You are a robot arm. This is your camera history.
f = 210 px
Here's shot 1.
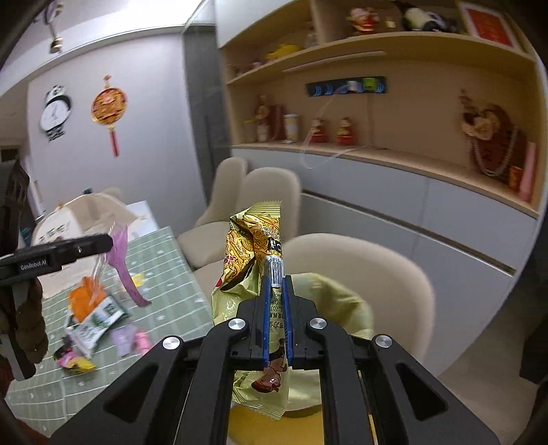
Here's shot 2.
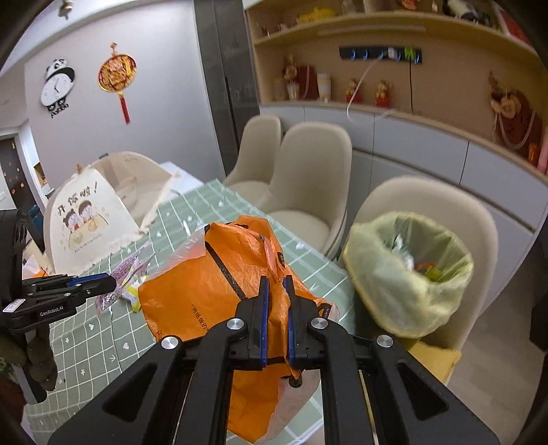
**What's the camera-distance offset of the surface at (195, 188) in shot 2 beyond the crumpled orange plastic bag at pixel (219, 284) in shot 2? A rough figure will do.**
Approx. 60 cm.

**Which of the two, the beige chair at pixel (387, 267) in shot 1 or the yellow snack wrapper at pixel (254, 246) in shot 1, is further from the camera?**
The beige chair.

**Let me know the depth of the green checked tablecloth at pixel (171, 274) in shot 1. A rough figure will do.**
Approx. 52 cm.

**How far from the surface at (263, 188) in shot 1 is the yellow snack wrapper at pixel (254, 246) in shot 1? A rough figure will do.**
Approx. 85 cm.

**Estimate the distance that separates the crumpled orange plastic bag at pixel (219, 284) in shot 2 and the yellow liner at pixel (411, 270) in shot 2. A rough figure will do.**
Approx. 25 cm.

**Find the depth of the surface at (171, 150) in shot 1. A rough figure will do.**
Approx. 187 cm.

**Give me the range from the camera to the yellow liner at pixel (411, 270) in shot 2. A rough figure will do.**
Approx. 24 cm.

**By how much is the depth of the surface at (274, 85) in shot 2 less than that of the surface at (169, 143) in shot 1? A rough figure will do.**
65 cm.

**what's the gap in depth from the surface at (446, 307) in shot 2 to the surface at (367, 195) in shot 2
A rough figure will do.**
Approx. 75 cm.

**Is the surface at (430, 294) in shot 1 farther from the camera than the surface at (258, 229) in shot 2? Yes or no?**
Yes.

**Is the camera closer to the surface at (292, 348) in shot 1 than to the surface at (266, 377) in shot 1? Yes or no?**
Yes.

